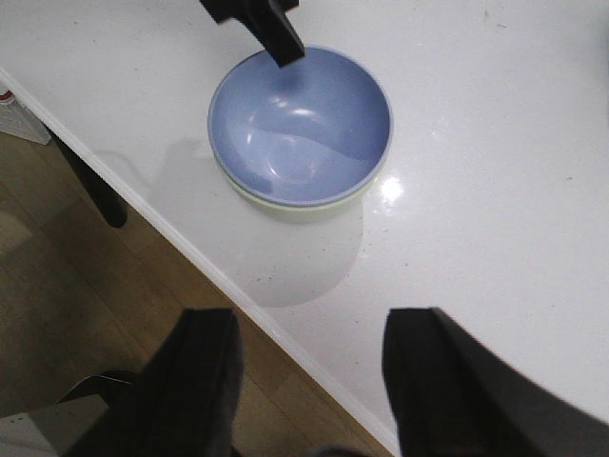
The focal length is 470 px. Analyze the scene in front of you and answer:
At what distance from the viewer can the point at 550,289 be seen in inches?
14.12

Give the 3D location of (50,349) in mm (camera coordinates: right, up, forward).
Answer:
(-583, -308, 1101)

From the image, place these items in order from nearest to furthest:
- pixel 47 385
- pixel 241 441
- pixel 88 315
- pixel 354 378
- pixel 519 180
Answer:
pixel 354 378 → pixel 519 180 → pixel 241 441 → pixel 47 385 → pixel 88 315

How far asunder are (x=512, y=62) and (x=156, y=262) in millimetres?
974

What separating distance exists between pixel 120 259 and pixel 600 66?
3.583 ft

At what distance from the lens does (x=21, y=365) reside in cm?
108.4

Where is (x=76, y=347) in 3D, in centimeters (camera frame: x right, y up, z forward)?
(-52.5, -30.2, 110.4)

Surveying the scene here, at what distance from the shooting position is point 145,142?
0.419 meters

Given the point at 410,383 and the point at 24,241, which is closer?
the point at 410,383

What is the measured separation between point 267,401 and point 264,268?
0.764m

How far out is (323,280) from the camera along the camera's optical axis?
0.359 meters

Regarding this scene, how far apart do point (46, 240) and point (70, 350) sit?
1.024ft

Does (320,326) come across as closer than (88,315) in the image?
Yes

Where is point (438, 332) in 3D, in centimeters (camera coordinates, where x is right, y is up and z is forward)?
(2.9, -2.4, 9.9)

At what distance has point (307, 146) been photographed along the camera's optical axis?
0.399 metres

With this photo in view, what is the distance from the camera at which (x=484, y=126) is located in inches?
17.09

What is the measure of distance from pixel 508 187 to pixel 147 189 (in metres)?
0.306

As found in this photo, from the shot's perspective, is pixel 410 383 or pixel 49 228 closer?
pixel 410 383

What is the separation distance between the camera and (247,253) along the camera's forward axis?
369 millimetres

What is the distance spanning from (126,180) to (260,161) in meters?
0.116

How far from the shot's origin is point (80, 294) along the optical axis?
3.820 ft

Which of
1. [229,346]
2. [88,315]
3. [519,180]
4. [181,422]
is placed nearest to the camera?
[181,422]

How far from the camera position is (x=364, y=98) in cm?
36.0
